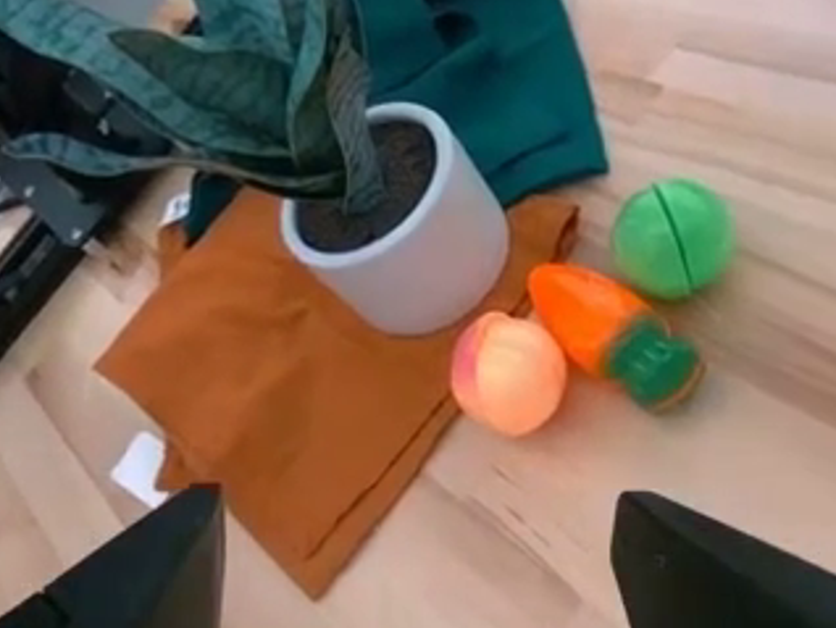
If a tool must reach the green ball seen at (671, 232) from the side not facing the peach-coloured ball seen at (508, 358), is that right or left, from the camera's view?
right

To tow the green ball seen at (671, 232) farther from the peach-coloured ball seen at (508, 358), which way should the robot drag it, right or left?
right

